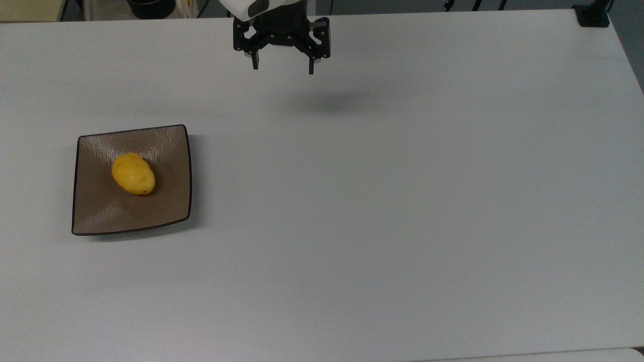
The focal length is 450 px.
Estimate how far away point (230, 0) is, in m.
0.55
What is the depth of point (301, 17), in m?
0.63
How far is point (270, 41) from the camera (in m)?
0.67
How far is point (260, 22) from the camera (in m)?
0.63
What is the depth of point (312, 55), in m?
0.70
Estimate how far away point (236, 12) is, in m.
0.55
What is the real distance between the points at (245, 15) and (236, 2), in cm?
1.8
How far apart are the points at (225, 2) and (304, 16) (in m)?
0.13
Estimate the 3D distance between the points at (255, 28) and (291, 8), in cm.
8.7
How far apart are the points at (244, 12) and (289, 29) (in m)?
0.09
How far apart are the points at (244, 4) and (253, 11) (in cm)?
1.9
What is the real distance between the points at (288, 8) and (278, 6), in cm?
1.3
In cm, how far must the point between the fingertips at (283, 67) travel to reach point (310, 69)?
4.9
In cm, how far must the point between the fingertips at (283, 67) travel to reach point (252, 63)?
5.2
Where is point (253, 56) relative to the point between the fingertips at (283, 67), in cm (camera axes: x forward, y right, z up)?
-3.3, -4.6, 0.8
